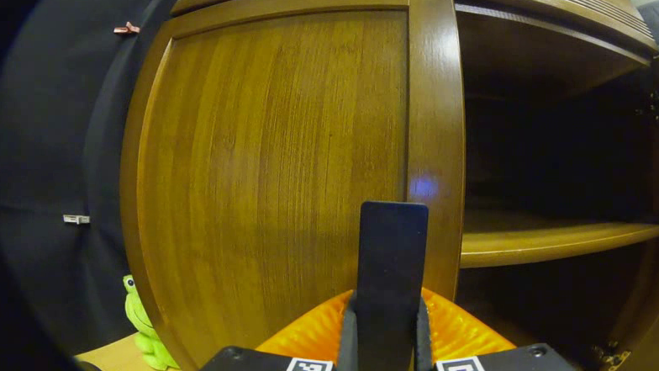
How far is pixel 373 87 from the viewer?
6.37 inches

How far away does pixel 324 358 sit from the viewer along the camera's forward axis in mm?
82

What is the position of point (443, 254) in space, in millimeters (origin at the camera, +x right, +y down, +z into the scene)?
(67, 49, 148)

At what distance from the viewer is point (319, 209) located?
17.1cm

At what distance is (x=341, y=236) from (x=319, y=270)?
0.104 ft

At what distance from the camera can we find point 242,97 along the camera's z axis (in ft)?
0.590

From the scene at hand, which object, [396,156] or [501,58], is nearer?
[396,156]

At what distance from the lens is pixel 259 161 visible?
17.8cm

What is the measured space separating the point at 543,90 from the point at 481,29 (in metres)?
0.254

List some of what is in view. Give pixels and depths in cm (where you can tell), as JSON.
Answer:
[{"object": "green toy", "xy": [144, 331]}, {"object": "dark upright handle", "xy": [391, 280], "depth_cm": 11.9}]

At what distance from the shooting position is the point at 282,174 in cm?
17.5

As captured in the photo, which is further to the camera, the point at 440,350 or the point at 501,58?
the point at 501,58

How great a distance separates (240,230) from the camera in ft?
0.599

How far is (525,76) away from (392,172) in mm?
308

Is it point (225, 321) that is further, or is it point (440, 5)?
point (225, 321)

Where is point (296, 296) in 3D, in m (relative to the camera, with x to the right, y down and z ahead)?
(-0.027, 0.089, 0.177)

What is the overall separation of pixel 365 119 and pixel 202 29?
18.1 cm

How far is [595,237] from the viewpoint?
5.82 inches
